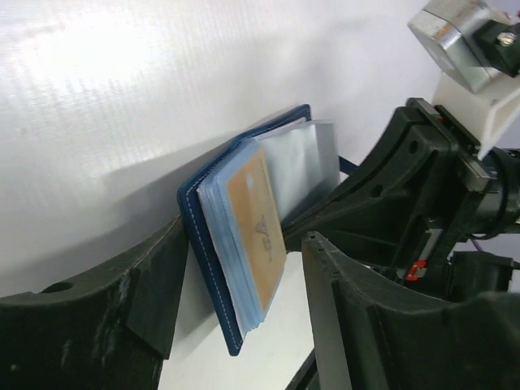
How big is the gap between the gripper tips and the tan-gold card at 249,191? The tan-gold card at 249,191 is 37 millimetres away.
